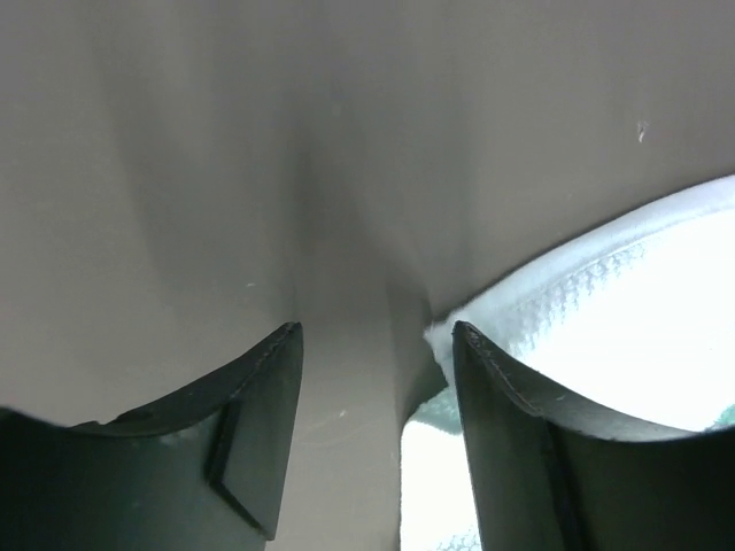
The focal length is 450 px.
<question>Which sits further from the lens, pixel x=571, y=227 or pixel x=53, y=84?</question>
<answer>Pixel x=571, y=227</answer>
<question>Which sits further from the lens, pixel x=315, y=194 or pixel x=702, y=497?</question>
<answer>Pixel x=315, y=194</answer>
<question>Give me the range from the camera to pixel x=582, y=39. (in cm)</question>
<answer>14.3 cm</answer>
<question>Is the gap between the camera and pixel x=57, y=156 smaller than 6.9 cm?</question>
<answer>No</answer>
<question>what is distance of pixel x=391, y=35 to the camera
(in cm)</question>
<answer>13.2 cm</answer>
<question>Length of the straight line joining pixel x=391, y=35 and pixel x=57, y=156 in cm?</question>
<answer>10.2 cm</answer>
